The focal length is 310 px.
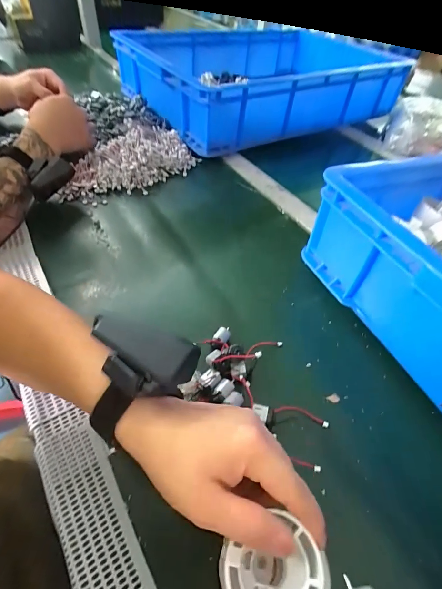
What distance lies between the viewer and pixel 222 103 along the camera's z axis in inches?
20.96

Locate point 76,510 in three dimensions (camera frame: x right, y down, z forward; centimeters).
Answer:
(-11.8, 17.7, 25.7)

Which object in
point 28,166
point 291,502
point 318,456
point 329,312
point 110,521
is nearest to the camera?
point 291,502

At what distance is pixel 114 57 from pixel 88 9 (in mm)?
265

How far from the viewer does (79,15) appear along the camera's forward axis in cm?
107.0

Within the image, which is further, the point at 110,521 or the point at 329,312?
the point at 329,312

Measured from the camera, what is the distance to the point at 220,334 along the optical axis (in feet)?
1.144

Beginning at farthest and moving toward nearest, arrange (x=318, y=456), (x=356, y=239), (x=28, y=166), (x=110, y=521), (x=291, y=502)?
(x=28, y=166) > (x=356, y=239) > (x=318, y=456) > (x=110, y=521) > (x=291, y=502)

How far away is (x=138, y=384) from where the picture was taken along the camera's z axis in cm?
19.2

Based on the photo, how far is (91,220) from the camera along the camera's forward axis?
0.496 m

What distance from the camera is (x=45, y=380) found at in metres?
0.244

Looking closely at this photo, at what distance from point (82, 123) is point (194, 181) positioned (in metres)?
0.217

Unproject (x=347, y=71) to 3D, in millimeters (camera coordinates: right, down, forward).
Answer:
(253, -447, 628)

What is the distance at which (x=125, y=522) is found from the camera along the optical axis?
0.254 meters

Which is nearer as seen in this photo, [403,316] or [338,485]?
[338,485]

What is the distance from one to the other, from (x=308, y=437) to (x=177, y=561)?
202 mm

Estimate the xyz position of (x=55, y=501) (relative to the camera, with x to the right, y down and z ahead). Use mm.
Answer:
(-137, 171, 259)

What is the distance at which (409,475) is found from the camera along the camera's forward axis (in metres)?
0.284

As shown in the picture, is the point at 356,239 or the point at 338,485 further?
the point at 356,239

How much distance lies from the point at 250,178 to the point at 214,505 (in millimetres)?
525

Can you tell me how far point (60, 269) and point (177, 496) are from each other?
466mm

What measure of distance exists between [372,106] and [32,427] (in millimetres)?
892

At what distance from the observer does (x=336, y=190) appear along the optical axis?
1.067 feet
